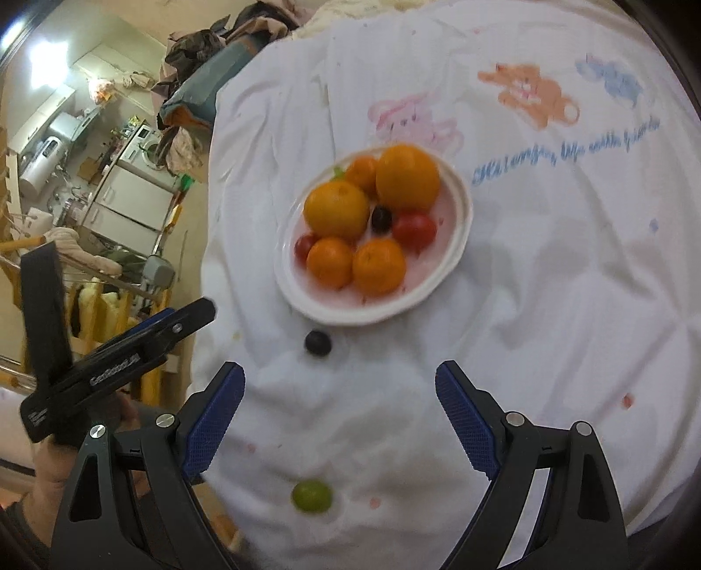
<question>Does point (498, 358) fall at a range of less than 330 millimeters from the camera?
A. No
B. Yes</question>
<answer>B.</answer>
<question>I'd like to know the distance between point (451, 468) and the green grape at (312, 496).
A. 51 millimeters
B. 106 millimeters</question>
<answer>B.</answer>
<question>How much farther from the viewer is point (295, 310) than the green grape at (312, 496)?
A. 320 millimeters
B. 177 millimeters
C. 578 millimeters
D. 98 millimeters</question>
<answer>D.</answer>
<question>Is point (158, 263) nearer to the camera than point (451, 468), or the other way round?
A. point (451, 468)
B. point (158, 263)</question>
<answer>A.</answer>
<question>Can you tell how far point (394, 407) is from the camera?
A. 185 millimeters
B. 371 millimeters</question>
<answer>A.</answer>
